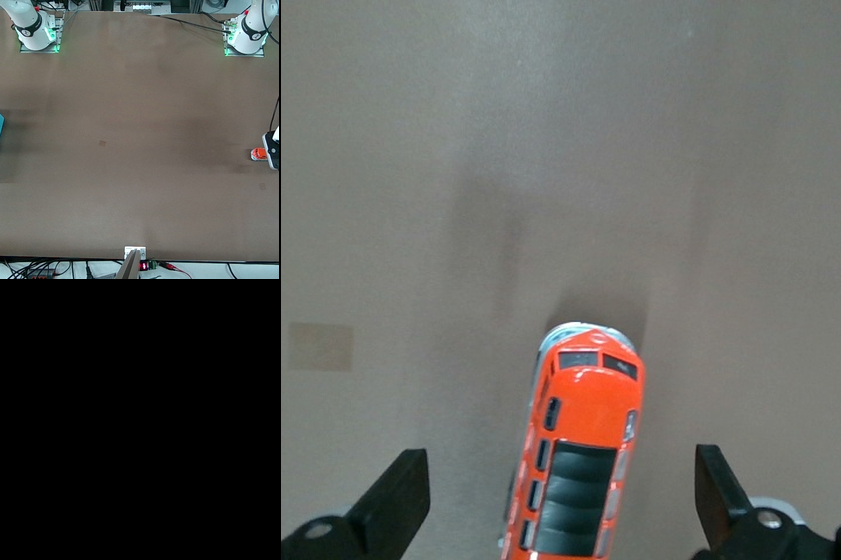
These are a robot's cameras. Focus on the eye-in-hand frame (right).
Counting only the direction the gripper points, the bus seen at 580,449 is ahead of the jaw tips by 21 mm.
